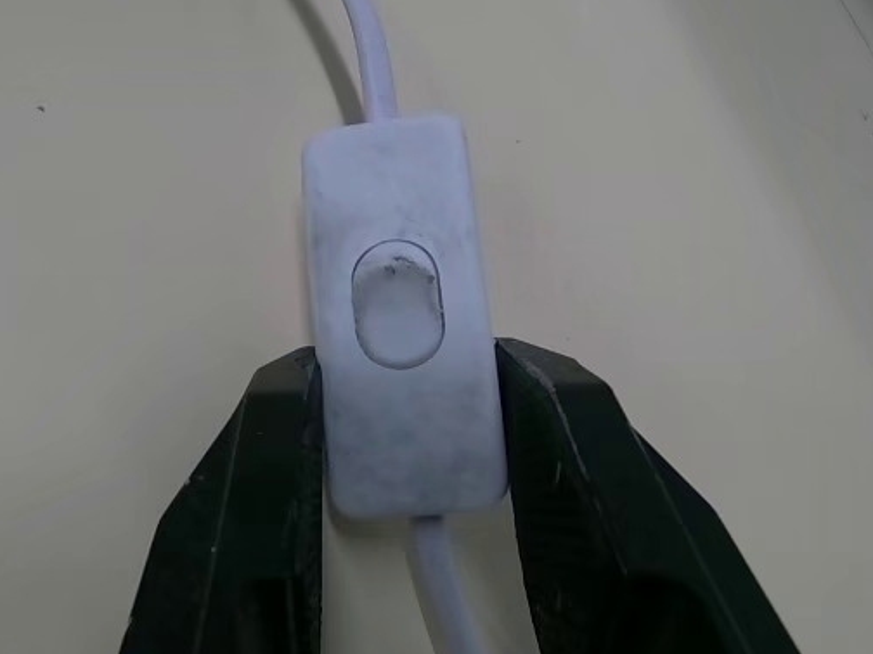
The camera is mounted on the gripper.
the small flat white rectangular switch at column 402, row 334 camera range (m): 0.089
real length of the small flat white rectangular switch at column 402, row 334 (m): 0.052
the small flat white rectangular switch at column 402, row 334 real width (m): 0.022
